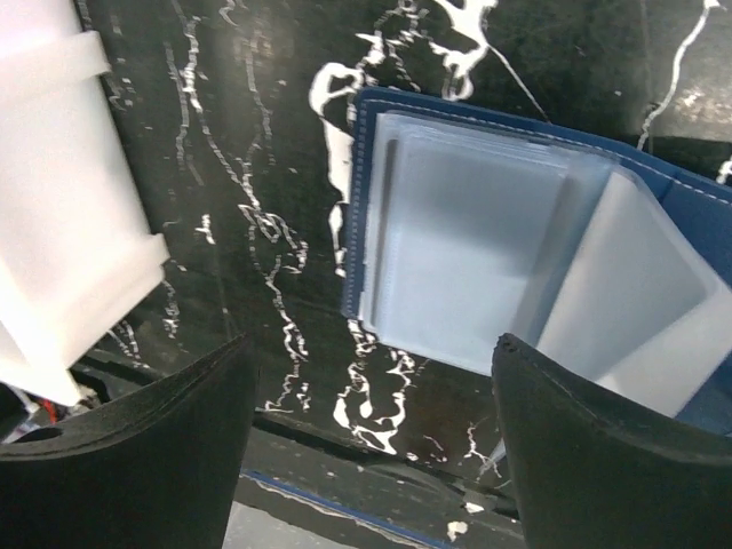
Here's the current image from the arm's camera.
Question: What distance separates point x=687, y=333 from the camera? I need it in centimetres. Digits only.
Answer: 12.3

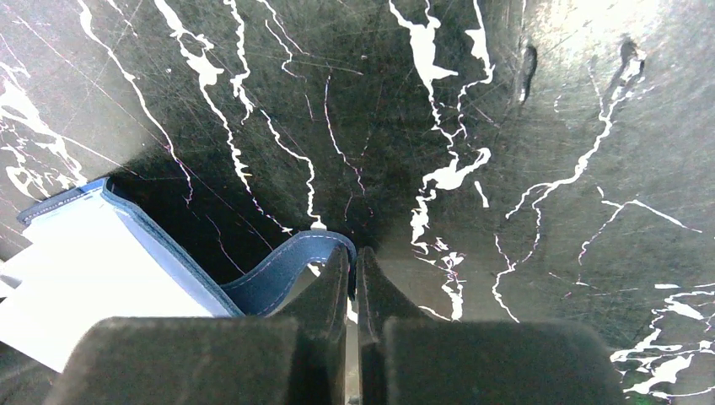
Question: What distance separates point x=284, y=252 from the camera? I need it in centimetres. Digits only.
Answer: 15.7

